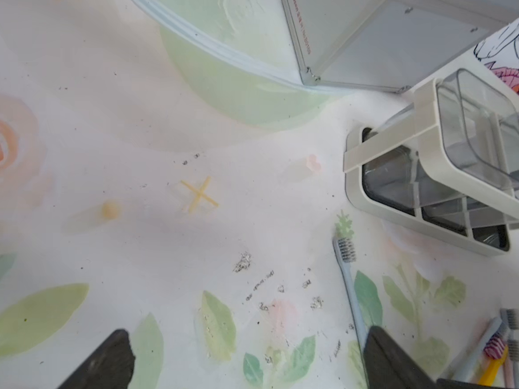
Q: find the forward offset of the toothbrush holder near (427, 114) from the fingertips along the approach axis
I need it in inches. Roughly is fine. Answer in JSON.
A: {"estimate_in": 6}
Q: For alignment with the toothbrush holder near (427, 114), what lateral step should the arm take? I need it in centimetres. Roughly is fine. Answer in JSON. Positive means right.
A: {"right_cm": 13}
